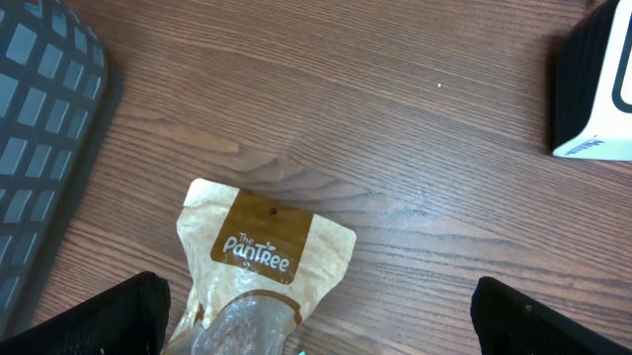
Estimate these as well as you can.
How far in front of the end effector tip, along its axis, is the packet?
0.130 m along the approach axis.

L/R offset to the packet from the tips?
It's 0.037 m left.

